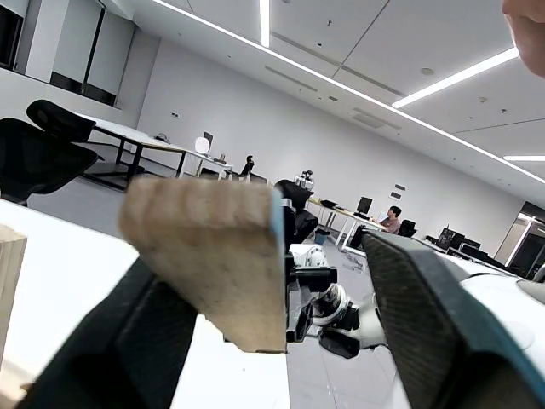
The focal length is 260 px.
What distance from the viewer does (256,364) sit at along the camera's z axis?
44.3 centimetres

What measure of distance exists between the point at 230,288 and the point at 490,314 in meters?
0.061

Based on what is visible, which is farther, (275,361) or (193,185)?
(275,361)

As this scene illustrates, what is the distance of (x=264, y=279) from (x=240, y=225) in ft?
0.066

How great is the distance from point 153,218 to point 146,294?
1.8cm

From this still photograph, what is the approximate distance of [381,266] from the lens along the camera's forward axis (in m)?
0.081

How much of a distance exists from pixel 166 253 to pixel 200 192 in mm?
16

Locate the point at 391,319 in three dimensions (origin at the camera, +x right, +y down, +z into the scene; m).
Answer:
(0.033, 0.029, 0.076)

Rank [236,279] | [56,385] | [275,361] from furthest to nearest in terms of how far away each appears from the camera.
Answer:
[275,361] → [236,279] → [56,385]

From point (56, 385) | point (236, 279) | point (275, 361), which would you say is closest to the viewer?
point (56, 385)

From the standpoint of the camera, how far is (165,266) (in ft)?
0.199

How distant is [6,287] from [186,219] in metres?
0.226

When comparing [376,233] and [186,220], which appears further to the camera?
[376,233]

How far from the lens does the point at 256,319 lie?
0.092 meters

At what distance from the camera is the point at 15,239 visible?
0.579 ft

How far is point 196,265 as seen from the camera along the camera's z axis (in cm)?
6.1

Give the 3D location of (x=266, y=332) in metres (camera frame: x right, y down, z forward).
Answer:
(-0.005, 0.047, 0.108)

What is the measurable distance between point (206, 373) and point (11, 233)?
31.6cm

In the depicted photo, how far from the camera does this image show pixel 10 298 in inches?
7.52

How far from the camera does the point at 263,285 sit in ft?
0.230

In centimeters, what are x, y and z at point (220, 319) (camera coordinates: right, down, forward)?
(-2.0, 3.4, 8.9)

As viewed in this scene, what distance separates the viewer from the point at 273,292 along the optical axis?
0.074 meters

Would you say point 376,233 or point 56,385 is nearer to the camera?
point 56,385
